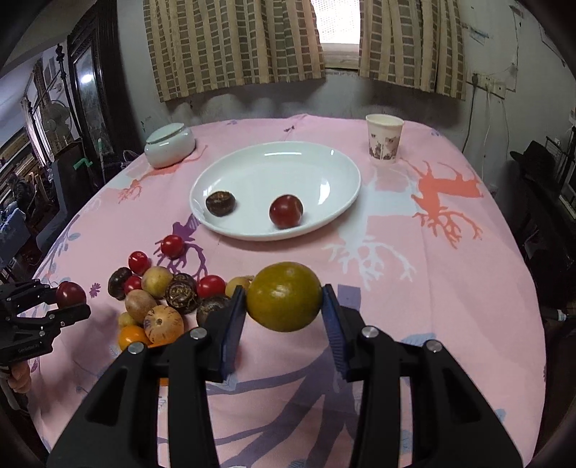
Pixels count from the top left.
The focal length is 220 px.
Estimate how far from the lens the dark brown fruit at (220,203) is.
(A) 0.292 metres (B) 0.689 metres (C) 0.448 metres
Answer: A
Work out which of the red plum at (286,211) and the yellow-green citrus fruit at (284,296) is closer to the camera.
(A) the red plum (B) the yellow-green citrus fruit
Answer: B
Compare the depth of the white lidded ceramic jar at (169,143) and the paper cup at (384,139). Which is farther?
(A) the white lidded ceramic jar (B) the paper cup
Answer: A
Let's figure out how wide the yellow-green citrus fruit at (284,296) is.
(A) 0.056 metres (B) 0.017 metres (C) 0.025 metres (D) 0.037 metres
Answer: D
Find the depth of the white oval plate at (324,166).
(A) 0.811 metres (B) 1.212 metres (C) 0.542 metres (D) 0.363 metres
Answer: D
